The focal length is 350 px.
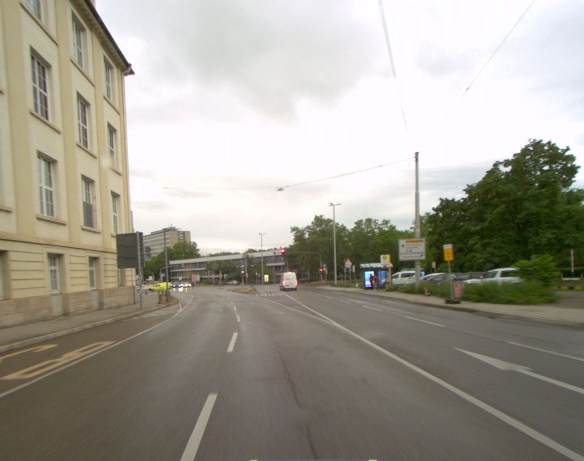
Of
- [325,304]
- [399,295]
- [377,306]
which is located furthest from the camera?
[399,295]

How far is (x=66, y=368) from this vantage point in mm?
6718

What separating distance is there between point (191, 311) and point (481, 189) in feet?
154

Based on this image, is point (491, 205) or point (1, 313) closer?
point (1, 313)

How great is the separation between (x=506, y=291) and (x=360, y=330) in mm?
10228

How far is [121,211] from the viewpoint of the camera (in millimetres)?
25189

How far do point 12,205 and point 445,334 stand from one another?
1660 centimetres

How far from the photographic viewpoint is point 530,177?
1989 inches

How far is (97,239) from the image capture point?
68.0 feet

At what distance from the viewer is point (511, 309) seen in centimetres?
1519

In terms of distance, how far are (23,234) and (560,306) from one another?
2232 cm

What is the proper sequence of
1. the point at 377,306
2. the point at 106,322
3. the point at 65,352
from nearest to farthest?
the point at 65,352 → the point at 106,322 → the point at 377,306

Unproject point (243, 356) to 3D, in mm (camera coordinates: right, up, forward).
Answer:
(-1125, -2855, 7539)

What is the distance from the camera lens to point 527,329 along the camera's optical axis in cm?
1123

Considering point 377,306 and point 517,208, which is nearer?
point 377,306

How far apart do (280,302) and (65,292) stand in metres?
13.5

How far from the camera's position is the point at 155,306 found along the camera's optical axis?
23.0 meters

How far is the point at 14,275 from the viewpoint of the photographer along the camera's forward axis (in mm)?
12856

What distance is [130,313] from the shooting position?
18.5m

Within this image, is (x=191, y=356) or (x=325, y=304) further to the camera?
(x=325, y=304)

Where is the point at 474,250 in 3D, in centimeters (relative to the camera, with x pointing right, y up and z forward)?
(2673, -348, 5624)

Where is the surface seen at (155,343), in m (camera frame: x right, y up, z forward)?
(-4.04, -3.29, 9.55)

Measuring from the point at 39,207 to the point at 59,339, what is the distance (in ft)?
25.2
